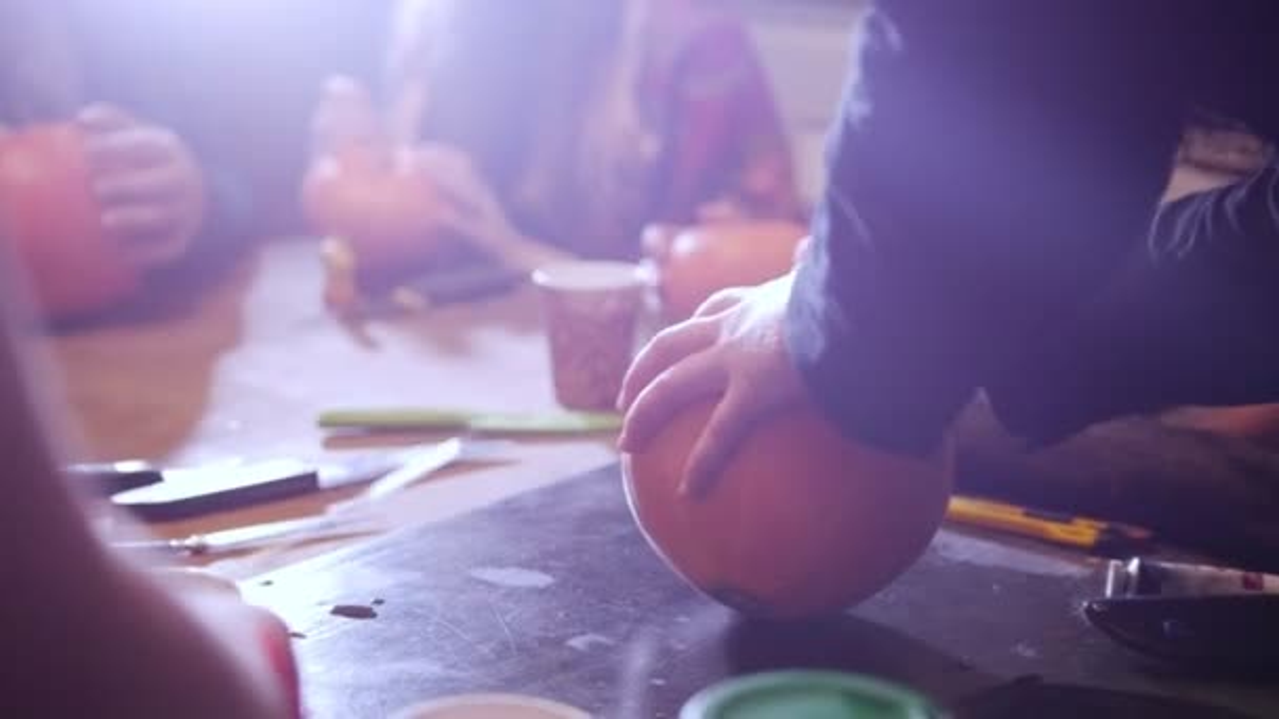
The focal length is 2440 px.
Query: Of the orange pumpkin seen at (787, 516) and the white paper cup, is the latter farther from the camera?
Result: yes
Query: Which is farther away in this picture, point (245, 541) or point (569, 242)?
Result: point (569, 242)
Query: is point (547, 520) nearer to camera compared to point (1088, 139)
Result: no
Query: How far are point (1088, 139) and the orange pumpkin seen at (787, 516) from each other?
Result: around 0.23 meters
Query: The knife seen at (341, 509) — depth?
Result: around 1.31 meters
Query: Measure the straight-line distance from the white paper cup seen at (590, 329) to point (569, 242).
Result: around 0.47 meters
